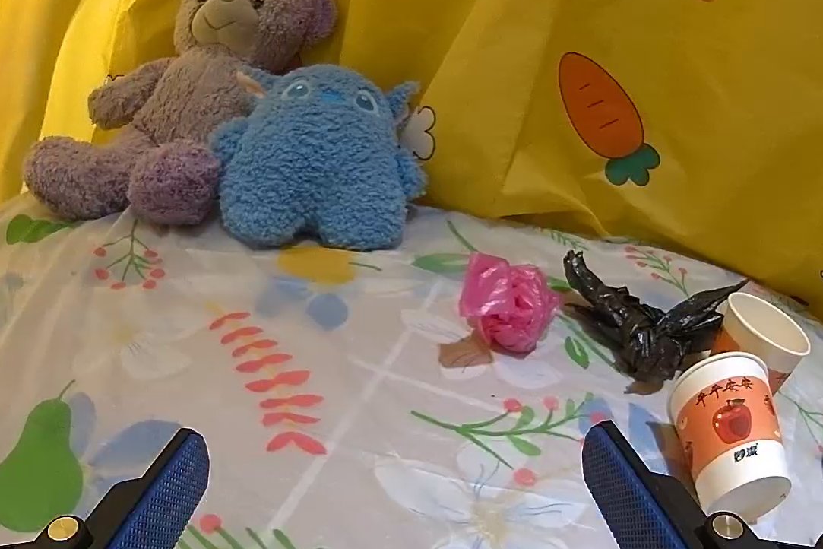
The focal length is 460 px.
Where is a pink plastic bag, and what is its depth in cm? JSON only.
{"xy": [508, 302], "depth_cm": 26.6}
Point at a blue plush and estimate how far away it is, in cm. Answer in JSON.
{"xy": [318, 161], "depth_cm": 37.3}
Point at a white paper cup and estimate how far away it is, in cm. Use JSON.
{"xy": [724, 415], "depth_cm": 19.2}
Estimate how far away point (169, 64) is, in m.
0.454
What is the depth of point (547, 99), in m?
0.431
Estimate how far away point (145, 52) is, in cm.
48.6
